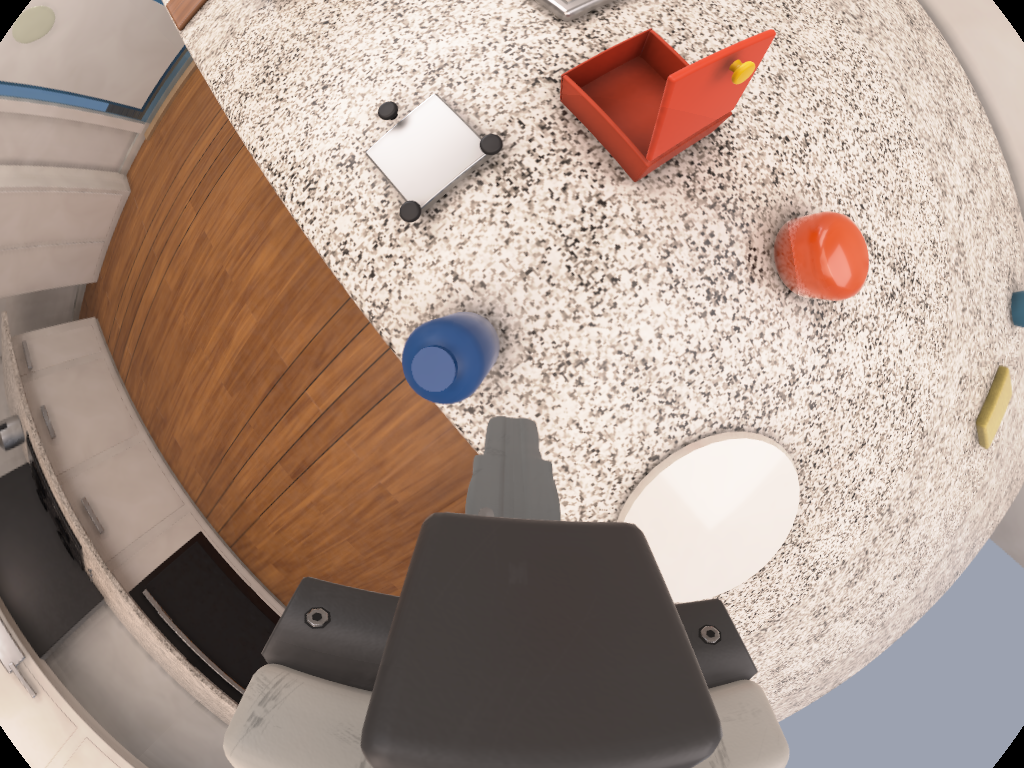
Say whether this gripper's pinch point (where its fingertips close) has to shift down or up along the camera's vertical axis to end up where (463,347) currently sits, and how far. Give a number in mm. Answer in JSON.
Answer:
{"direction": "up", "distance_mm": 50}

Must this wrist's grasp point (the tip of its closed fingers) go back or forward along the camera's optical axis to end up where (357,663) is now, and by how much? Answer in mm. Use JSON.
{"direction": "back", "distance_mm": 127}

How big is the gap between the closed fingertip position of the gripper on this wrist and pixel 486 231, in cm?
25.1

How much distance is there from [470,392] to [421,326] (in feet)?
0.21

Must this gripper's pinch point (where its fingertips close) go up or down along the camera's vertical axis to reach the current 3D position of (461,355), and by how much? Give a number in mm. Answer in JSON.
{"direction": "up", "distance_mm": 44}

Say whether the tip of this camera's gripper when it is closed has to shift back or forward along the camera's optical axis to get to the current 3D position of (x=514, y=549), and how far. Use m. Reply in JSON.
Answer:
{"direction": "back", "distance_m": 0.125}

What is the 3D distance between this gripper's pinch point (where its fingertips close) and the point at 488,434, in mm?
22

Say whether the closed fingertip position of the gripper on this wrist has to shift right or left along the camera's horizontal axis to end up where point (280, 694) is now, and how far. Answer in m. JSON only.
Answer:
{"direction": "left", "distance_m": 0.031}

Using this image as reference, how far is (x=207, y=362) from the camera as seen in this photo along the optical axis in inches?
58.20

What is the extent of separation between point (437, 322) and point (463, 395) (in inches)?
2.37

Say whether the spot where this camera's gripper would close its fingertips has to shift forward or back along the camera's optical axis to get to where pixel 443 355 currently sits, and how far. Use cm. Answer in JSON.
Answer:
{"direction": "forward", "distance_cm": 9.7}

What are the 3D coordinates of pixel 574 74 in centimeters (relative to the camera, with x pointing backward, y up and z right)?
(-25.7, 28.7, 5.8)

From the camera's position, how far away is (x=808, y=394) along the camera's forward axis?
35.2cm

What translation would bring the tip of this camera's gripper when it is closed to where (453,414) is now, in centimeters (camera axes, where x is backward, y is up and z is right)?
(-23.2, -1.1, -6.3)

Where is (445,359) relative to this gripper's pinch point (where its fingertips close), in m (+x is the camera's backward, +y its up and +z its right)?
(-0.098, 0.040, -0.048)

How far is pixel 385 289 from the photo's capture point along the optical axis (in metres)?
0.37

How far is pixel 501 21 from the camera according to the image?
0.908 feet

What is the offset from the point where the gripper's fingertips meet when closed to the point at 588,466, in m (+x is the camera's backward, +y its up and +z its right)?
(-0.233, -0.069, 0.085)

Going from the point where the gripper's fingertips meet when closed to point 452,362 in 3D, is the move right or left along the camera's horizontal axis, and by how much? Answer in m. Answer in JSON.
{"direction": "left", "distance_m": 0.043}

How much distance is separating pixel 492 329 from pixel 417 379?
11.1 centimetres
